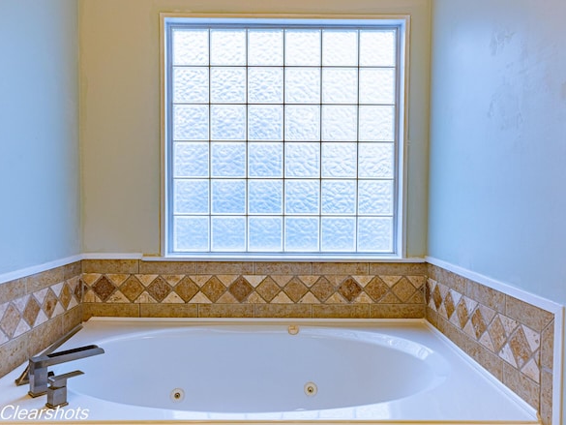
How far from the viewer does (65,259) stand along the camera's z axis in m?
2.02

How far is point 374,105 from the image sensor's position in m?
2.26

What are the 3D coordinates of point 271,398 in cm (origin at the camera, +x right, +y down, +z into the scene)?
(-6, 90, 205)

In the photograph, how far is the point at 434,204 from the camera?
2.08 meters

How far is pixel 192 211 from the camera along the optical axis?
2286 millimetres

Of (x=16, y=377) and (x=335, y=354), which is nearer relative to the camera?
(x=16, y=377)

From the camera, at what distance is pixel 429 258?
84.0 inches

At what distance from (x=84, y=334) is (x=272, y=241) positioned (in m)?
1.02

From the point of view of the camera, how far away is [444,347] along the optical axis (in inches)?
73.0

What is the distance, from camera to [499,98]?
4.85 feet

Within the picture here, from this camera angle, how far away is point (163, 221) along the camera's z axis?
218cm

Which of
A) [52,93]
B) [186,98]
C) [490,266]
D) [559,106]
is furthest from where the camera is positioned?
[186,98]

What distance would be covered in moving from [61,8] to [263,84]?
1.01 meters

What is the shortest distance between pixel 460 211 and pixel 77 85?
6.35ft

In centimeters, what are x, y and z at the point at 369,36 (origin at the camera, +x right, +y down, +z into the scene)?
(46, -94, 225)

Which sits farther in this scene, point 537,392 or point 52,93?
point 52,93

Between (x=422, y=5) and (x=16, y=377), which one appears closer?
(x=16, y=377)

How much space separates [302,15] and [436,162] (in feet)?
3.32

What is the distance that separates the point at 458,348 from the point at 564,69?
1.17m

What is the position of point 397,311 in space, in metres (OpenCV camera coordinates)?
(0.60, 0.51, 2.19)

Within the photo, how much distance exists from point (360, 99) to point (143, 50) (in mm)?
1153

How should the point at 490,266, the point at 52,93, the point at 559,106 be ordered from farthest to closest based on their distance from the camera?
the point at 52,93
the point at 490,266
the point at 559,106

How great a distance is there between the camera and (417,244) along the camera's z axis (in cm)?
219
